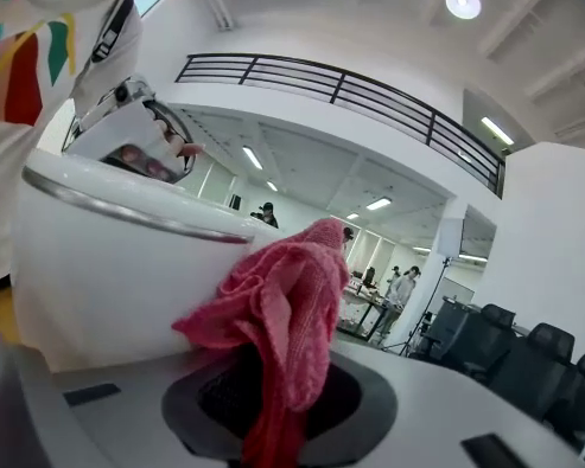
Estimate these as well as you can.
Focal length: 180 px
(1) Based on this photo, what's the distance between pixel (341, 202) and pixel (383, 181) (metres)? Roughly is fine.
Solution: 1.2
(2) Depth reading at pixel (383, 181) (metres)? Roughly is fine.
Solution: 3.3
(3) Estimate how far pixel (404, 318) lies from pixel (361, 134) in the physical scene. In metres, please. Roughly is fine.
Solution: 2.6
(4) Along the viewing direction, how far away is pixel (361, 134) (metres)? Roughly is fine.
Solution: 2.2
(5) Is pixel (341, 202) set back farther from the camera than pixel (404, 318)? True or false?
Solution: true
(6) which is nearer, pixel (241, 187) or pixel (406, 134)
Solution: pixel (406, 134)
